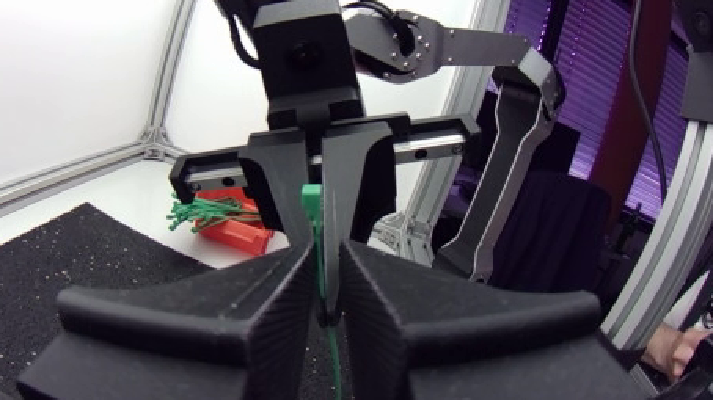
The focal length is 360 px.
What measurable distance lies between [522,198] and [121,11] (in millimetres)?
1163

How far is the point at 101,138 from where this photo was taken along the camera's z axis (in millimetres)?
644

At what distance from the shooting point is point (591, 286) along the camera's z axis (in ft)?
3.508

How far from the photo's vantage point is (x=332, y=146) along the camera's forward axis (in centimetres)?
15.0

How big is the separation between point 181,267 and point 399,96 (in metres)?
0.595

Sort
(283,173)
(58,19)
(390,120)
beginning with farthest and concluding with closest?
(58,19) → (390,120) → (283,173)

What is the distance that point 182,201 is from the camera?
18.0 centimetres

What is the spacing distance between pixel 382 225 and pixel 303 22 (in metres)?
0.741

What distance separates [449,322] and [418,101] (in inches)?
31.97

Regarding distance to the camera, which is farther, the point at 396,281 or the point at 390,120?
the point at 390,120

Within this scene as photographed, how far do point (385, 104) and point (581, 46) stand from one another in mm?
2398

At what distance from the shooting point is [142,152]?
2.603 ft

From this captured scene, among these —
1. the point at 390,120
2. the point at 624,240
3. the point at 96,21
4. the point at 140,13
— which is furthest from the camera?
the point at 624,240

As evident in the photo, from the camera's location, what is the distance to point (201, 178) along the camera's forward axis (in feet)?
0.576

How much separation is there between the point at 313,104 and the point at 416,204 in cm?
70.7

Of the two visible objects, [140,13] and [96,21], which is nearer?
[96,21]

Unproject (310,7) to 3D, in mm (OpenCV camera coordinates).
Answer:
(-21, -90, 148)

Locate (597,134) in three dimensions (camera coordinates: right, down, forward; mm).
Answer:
(1994, -460, 2409)

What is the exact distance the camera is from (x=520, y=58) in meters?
0.389

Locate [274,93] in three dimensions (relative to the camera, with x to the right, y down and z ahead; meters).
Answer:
(-0.042, -0.054, 0.170)

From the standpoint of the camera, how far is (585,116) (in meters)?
2.382

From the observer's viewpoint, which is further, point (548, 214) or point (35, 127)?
point (548, 214)

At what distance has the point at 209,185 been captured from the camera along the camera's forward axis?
6.98 inches
